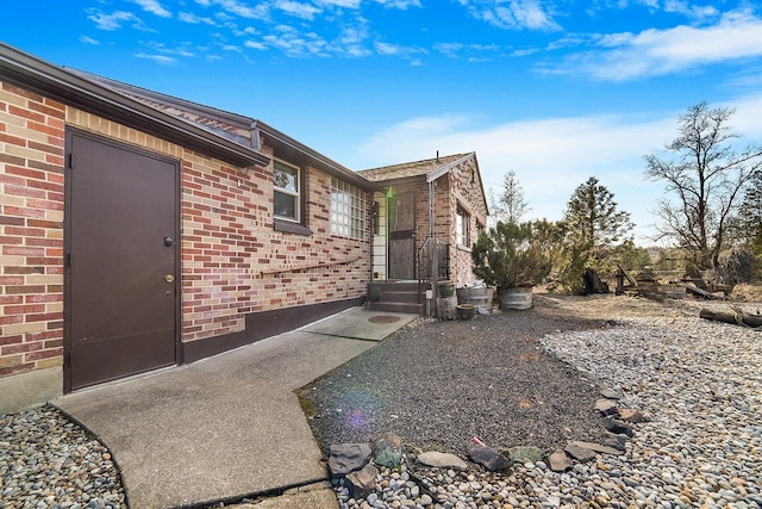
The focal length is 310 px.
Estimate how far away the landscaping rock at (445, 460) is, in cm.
215.4
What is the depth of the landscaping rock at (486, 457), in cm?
214.5
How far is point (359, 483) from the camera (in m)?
1.882
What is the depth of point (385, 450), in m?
2.182
